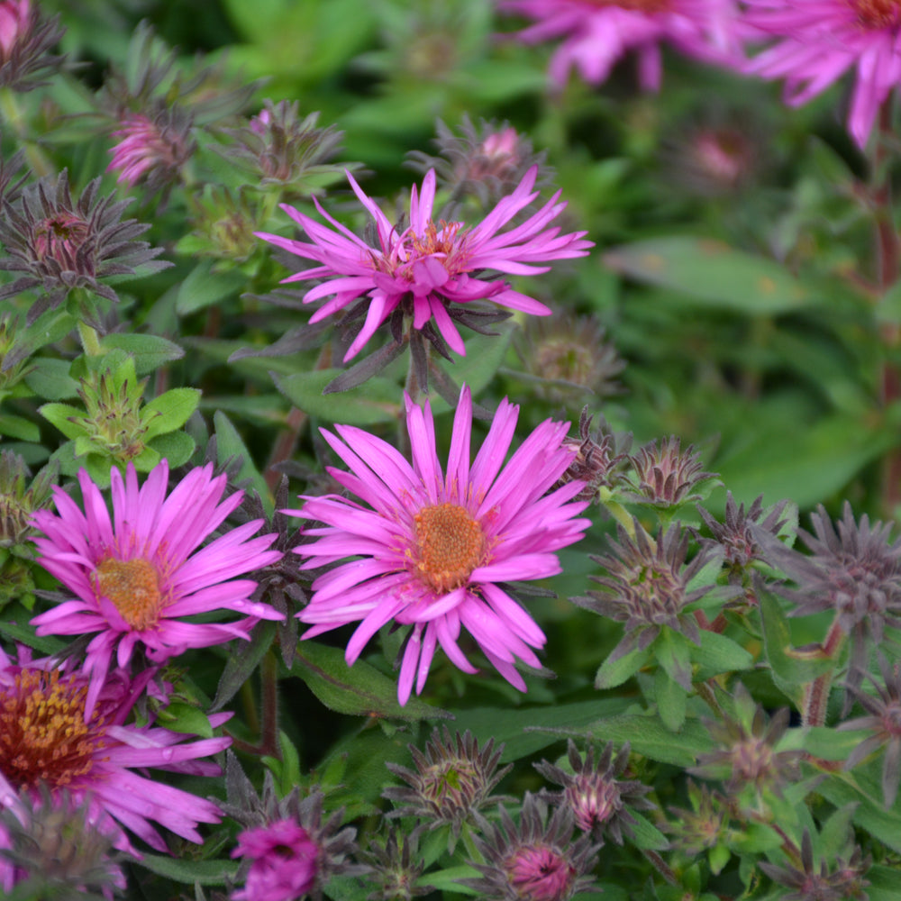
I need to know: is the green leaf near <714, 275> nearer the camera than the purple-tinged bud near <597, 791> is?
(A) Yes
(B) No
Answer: (B) No
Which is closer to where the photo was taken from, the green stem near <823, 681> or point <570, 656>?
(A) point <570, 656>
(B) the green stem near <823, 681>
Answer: (B) the green stem near <823, 681>
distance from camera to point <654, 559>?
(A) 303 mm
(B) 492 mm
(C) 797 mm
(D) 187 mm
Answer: (D) 187 mm
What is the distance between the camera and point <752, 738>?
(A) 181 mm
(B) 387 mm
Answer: (A) 181 mm
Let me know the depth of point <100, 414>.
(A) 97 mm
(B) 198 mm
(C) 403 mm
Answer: (B) 198 mm
